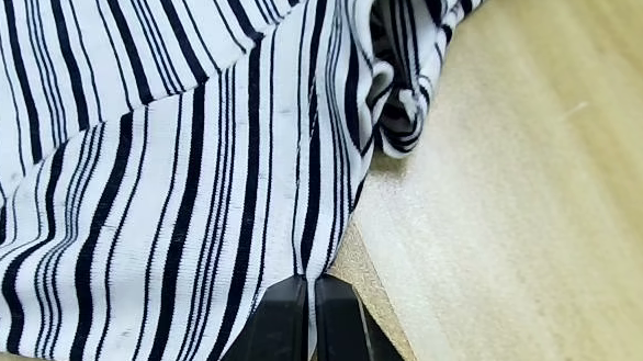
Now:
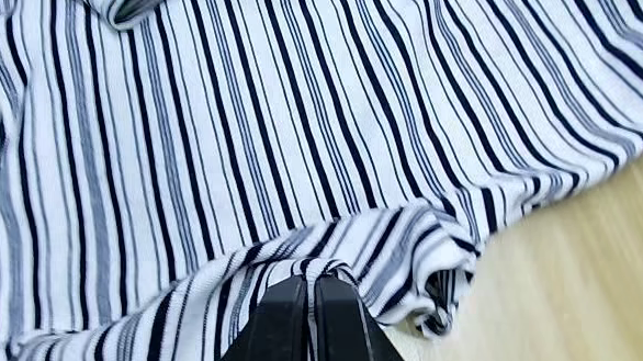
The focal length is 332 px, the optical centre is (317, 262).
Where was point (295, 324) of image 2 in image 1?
on the gripper
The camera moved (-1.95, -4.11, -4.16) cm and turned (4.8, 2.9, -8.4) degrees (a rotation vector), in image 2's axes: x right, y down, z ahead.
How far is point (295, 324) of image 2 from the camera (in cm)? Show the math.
Same point in image 1: it moves with the camera, so can't triangulate
Depth by eye ≈ 7.1 cm
